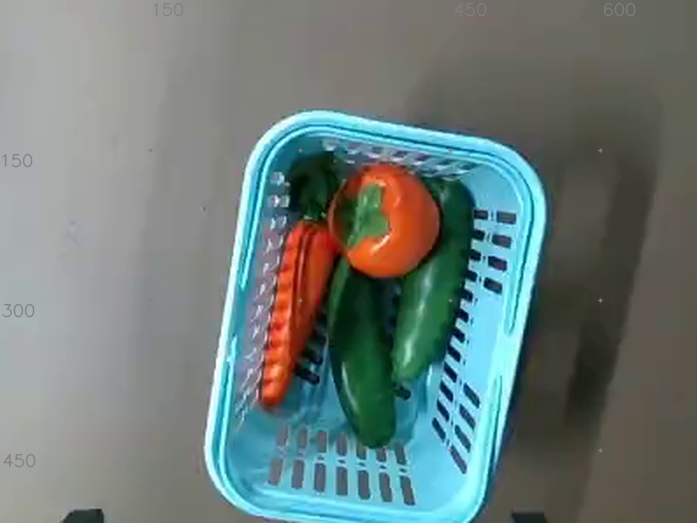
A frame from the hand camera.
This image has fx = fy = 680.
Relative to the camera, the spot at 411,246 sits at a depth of 52.0 cm.
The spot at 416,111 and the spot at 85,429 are 40.8 cm apart.
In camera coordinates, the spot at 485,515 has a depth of 62.7 cm.
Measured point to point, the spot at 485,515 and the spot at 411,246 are 28.2 cm apart.
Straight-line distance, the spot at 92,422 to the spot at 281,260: 23.1 cm.
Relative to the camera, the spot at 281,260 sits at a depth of 57.0 cm.
